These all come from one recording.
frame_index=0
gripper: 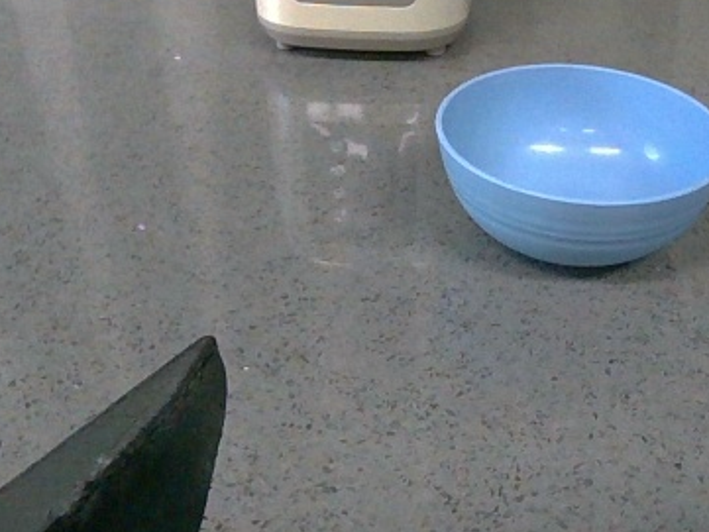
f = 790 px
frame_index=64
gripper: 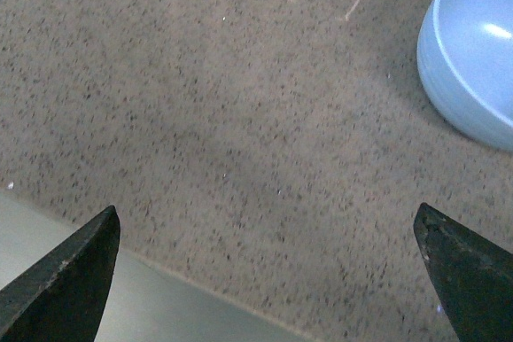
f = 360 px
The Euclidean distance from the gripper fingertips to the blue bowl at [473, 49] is 256 millimetres.
